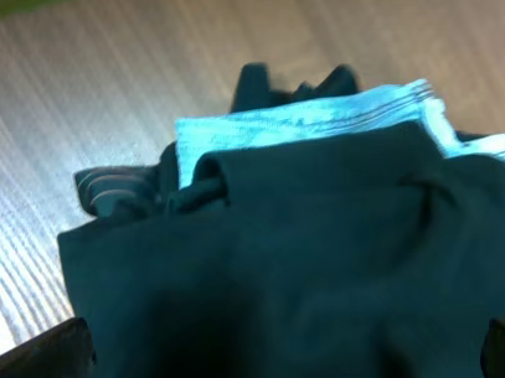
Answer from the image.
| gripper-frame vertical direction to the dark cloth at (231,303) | down |
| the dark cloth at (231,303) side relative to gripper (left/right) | left |
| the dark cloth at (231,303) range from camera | 0.215 metres |
